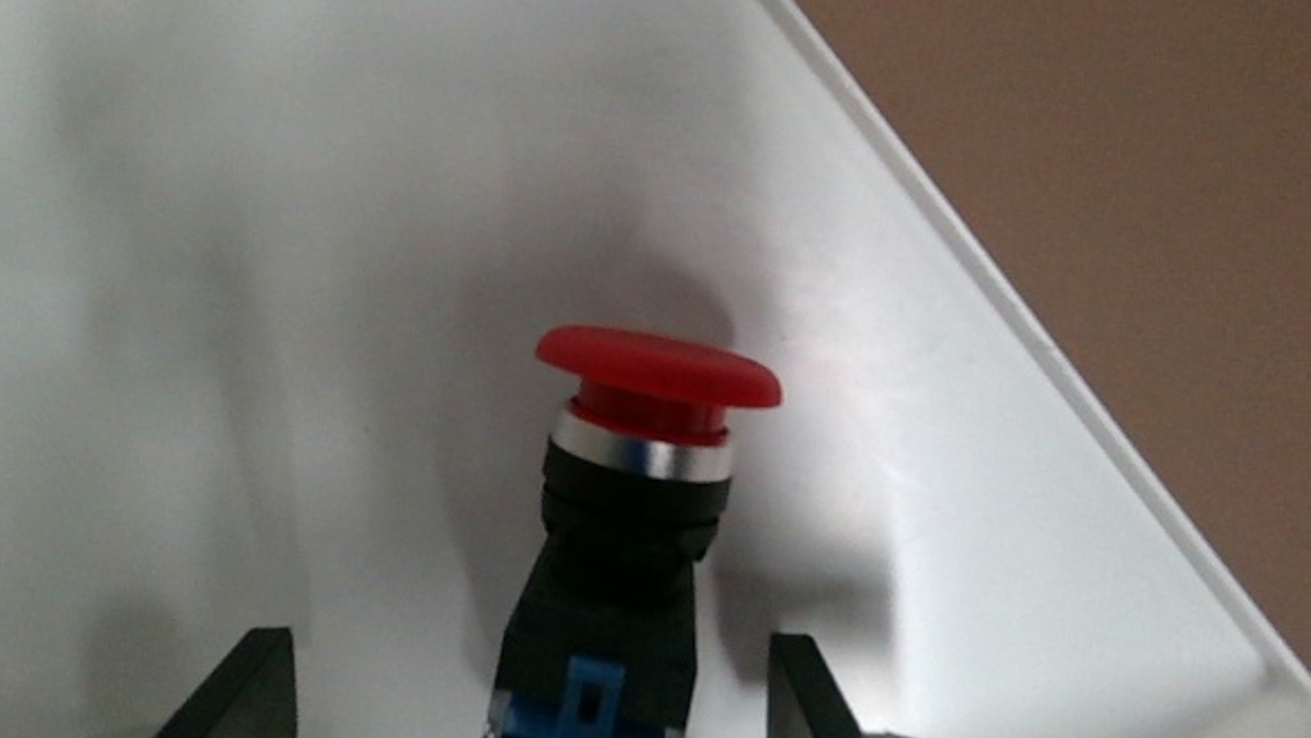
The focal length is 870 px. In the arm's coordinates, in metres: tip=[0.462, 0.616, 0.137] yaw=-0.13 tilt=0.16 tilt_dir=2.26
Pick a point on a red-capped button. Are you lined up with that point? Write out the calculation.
Red-capped button: pixel (653, 385)
Spot straight below the gripper: (539, 660)
Error right in the image ≈ 0.023 m
Error up in the image ≈ 0.053 m
Image right, in the arm's axes = (cos(yaw), sin(yaw)) = (cos(-0.13), sin(-0.13)) = (0.992, -0.130)
Image up, in the arm's axes = (-sin(yaw), cos(yaw)) = (0.130, 0.992)
Move = error right * image right + error up * image up = 0.023 * (0.992, -0.130) + 0.053 * (0.130, 0.992) = (0.030, 0.050) m
New position = tip + move = (0.462, 0.616) + (0.030, 0.050) = (0.492, 0.666) m
Distance to move = sqrt(0.030^2 + 0.050^2) = 0.058 m
Lined up (within 0.02 m)? 0.058 >= 0.02, so no
